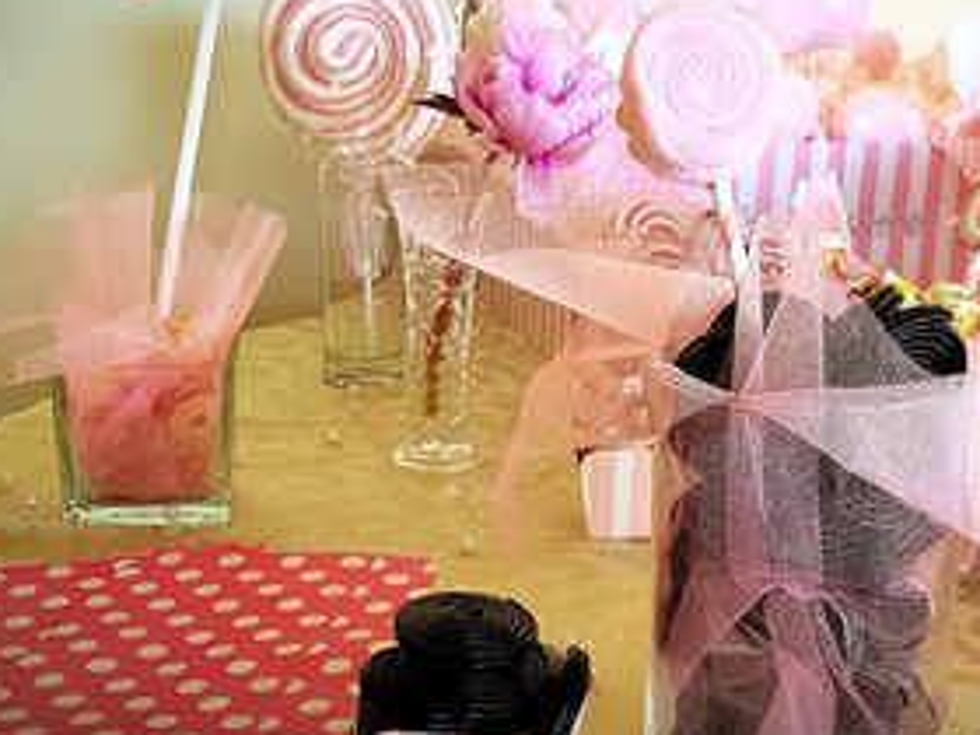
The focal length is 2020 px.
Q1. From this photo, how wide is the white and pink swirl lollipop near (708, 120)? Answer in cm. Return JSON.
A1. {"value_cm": 6.2}

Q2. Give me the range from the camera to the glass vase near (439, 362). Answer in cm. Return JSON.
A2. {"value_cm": 108.8}

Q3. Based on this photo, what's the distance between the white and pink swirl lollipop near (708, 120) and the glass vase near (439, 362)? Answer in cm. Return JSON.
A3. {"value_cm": 34.3}

